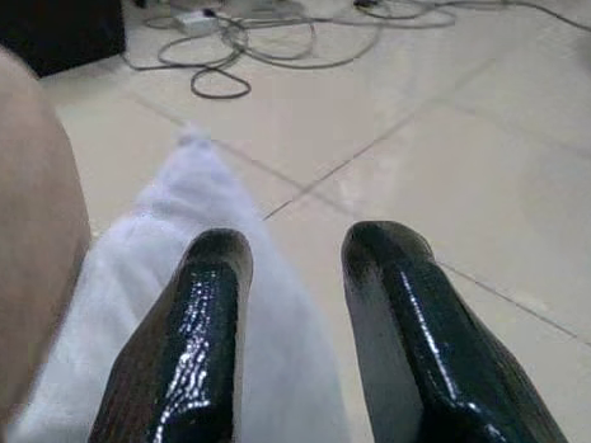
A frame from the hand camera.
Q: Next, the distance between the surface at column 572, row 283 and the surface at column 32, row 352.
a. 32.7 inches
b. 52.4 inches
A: a
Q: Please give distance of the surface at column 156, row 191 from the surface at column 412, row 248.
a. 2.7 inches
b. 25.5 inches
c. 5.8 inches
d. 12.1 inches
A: d
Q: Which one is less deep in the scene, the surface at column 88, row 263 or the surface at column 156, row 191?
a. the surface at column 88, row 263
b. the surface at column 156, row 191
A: a
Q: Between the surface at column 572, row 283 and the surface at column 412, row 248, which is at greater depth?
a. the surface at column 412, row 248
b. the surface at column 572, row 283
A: b
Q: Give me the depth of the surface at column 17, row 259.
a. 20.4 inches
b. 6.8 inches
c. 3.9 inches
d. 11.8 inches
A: d
